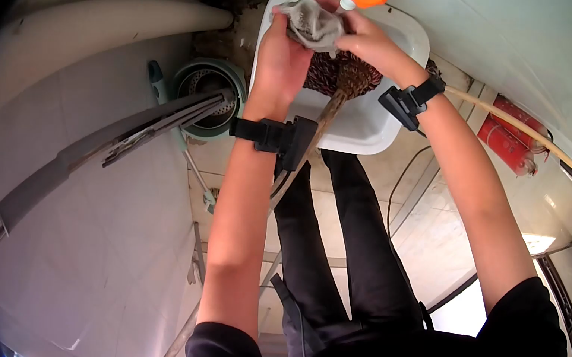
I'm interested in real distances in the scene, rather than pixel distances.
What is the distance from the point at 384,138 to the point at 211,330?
0.50m

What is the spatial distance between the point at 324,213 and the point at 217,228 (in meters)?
0.95

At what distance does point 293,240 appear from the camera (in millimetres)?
566

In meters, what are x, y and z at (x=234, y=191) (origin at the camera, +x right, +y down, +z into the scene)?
(-0.058, 0.014, 0.251)

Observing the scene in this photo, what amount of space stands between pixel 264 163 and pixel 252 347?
19.9 cm

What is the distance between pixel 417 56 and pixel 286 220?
0.52m

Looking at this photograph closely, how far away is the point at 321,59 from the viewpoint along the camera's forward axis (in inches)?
18.98

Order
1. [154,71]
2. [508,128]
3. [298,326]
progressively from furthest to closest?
1. [508,128]
2. [154,71]
3. [298,326]

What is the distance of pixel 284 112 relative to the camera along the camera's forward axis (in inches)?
10.37

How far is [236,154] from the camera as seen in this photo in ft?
0.83

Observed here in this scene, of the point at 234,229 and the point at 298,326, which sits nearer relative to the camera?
the point at 234,229

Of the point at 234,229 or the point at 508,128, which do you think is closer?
the point at 234,229

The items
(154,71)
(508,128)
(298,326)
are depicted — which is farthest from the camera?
(508,128)

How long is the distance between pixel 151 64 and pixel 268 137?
1.502ft

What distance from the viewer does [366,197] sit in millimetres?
528

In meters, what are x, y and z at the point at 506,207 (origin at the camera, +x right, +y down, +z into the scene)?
(0.252, 0.032, 0.171)

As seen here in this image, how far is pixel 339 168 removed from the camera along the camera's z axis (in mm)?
731

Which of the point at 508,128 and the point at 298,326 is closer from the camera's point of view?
the point at 298,326

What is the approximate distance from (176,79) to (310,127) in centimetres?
49.8

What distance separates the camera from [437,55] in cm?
65.4

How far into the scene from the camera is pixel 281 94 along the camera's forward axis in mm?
244

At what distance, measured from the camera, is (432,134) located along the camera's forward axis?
0.24m

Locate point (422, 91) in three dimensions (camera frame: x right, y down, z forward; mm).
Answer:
(159, -107, 222)
